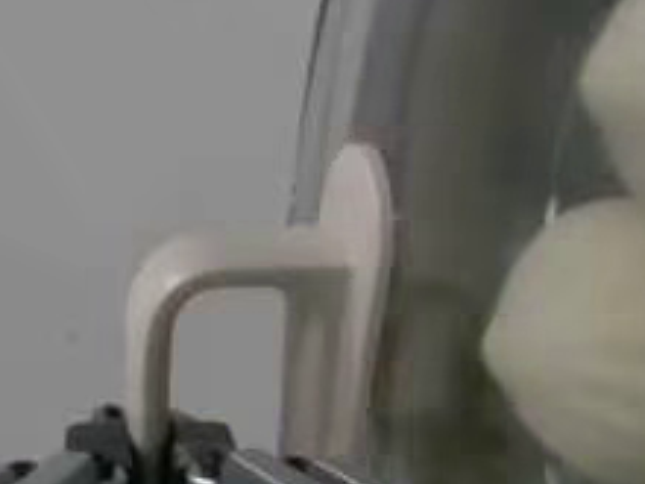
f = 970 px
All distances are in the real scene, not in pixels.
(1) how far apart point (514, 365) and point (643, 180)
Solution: around 6.8 centimetres
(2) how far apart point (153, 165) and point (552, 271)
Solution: around 28.4 centimetres
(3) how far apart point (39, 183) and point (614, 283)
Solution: around 32.8 centimetres
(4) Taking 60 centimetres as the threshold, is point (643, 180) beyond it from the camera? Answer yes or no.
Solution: no
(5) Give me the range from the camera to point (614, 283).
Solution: around 27.0 centimetres
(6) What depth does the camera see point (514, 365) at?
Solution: around 28.6 centimetres
